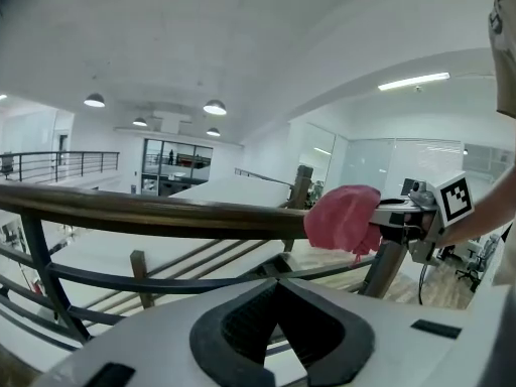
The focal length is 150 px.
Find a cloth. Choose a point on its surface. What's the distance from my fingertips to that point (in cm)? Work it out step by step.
Where the fingertips would meet: pixel (288, 274), depth ≈ 11.0 cm
Cloth: pixel (337, 222), depth ≈ 23.8 cm
Ahead = object depth − fingertip depth = 23.8 − 11.0 = 12.8 cm
Right of the fingertips ≈ 8.8 cm
Down from the fingertips ≈ -2.4 cm
Straight-line distance = √(ahead² + right² + down²) = √(12.8² + 8.8² + (-2.4)²) = 15.7 cm
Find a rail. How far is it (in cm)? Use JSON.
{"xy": [220, 224], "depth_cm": 33.2}
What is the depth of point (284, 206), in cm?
215.8
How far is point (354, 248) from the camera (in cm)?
23.6
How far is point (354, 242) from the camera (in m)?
0.226
